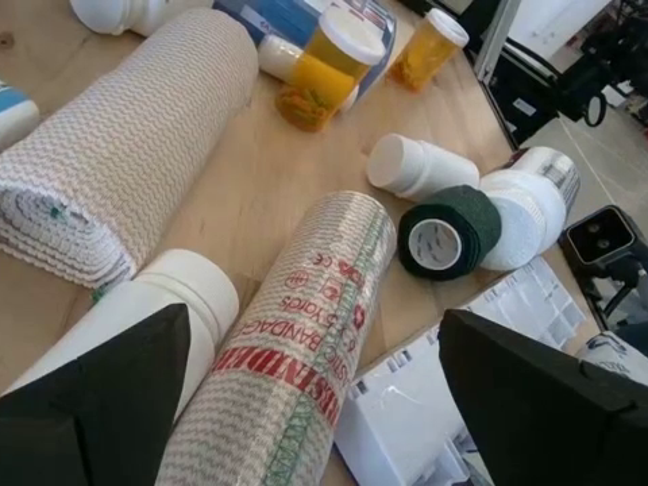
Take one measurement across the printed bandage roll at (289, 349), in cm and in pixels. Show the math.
Real span ≈ 4.5 cm
Endpoints: (232, 330), (353, 371)
Apparent span = √((353 - 232)² + (371 - 330)²) = 128 px
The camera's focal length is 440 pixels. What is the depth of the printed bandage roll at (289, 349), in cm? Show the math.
Depth = focal length × real span / apparent span = 440 × 4.5 / 128 = 15.5 cm
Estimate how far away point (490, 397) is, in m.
0.08
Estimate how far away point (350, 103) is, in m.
0.34
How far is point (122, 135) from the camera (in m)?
0.16
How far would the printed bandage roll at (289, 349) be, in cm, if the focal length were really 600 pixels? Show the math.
Depth = focal length × real span / apparent span = 600 × 4.5 / 128 = 21.1 cm
